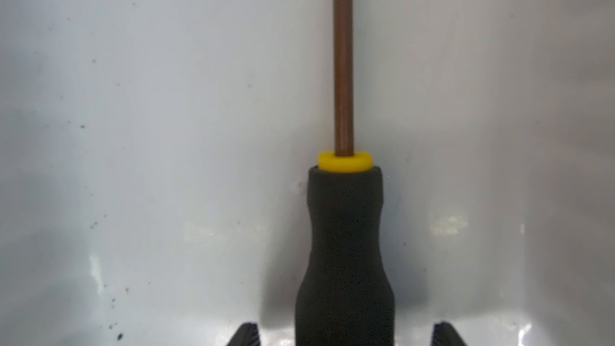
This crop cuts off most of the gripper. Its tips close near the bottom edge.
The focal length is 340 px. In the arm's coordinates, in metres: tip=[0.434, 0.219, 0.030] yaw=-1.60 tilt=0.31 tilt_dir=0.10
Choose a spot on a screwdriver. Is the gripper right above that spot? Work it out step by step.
Screwdriver: at (344, 302)
Where the gripper would land: (350, 342)
Offset right in the picture ≈ -0.001 m
Offset up in the picture ≈ 0.014 m
Picture right, in the arm's axes = (cos(yaw), sin(yaw)) = (cos(-1.60), sin(-1.60)) = (-0.029, -1.000)
Picture up, in the arm's axes = (-sin(yaw), cos(yaw)) = (1.000, -0.029)
Move = offset right × picture right + offset up × picture up = -0.001 × (-0.029, -1.000) + 0.014 × (1.000, -0.029) = (0.014, 0.001) m
Target = tip + move = (0.434, 0.219) + (0.014, 0.001) = (0.448, 0.220) m
Distance to move = √(0.014² + 0.001²) = 0.014 m
Lined up (within 0.02 m)? 0.014 < 0.02, so yes
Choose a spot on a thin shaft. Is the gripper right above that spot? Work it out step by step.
Thin shaft: at (338, 89)
Where the gripper would land: (350, 342)
Offset right in the picture ≈ -0.004 m
Offset up in the picture ≈ 0.064 m
Picture right, in the arm's axes = (cos(yaw), sin(yaw)) = (cos(-1.60), sin(-1.60)) = (-0.029, -1.000)
Picture up, in the arm's axes = (-sin(yaw), cos(yaw)) = (1.000, -0.029)
Move = offset right × picture right + offset up × picture up = -0.004 × (-0.029, -1.000) + 0.064 × (1.000, -0.029) = (0.064, 0.002) m
Target = tip + move = (0.434, 0.219) + (0.064, 0.002) = (0.498, 0.221) m
Distance to move = √(0.064² + 0.002²) = 0.064 m
Lined up (within 0.02 m)? 0.064 ≥ 0.02, so no
